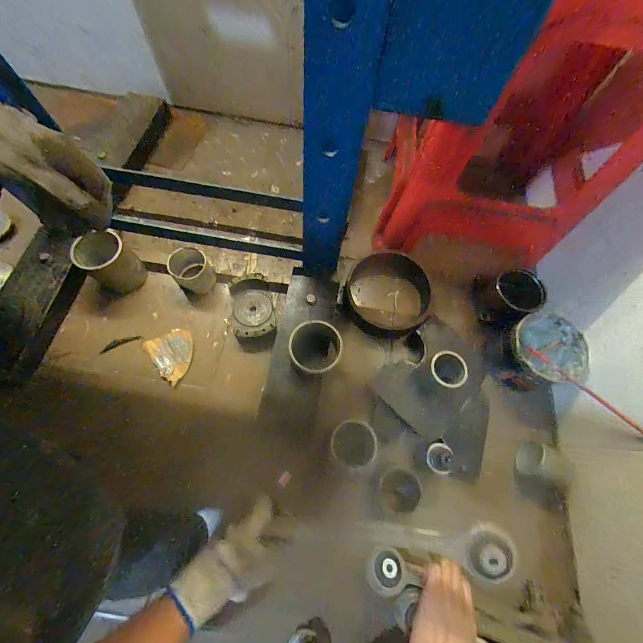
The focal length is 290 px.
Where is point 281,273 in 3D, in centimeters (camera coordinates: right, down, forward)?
(-8.7, -10.5, 63.3)

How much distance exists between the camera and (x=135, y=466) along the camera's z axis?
456 millimetres

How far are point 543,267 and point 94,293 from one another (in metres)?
0.94

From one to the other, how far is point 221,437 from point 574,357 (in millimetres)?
647

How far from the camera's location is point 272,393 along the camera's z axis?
547mm

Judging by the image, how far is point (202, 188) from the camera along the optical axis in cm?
61.5

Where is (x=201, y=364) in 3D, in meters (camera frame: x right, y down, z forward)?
(-0.235, 0.084, 0.566)

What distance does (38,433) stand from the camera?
16.78 inches

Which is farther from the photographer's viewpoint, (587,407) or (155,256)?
(155,256)

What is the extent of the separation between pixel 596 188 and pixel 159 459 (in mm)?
848

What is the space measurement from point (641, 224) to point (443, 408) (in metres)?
0.46

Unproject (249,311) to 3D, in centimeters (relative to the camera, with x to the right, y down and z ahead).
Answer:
(-14.8, -2.0, 59.4)

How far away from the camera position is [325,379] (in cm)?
55.1

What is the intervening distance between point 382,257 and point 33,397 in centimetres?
66.9

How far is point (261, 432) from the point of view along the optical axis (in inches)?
20.59

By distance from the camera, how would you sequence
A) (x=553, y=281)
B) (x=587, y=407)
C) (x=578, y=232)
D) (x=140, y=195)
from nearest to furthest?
1. (x=587, y=407)
2. (x=578, y=232)
3. (x=553, y=281)
4. (x=140, y=195)

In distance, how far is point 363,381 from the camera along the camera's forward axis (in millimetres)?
552

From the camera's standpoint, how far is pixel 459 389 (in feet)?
1.77

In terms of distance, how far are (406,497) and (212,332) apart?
456 mm

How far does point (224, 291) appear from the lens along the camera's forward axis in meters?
0.61

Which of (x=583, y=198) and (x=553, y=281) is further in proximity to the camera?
(x=553, y=281)

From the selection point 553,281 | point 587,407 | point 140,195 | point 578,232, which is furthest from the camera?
point 140,195

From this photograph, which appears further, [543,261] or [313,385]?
[543,261]
